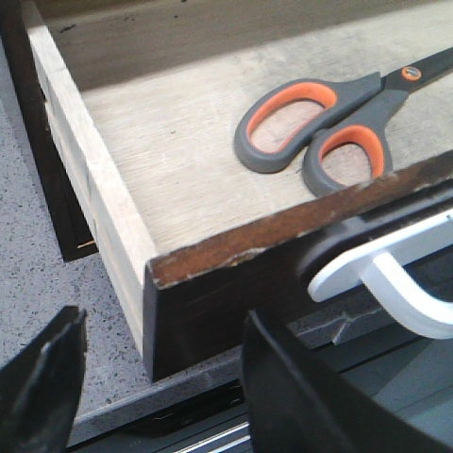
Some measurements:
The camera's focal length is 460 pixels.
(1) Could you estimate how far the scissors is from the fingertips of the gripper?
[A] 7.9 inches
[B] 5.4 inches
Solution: A
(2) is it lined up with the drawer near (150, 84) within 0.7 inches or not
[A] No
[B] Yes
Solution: A
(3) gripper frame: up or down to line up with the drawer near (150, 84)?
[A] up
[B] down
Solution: A
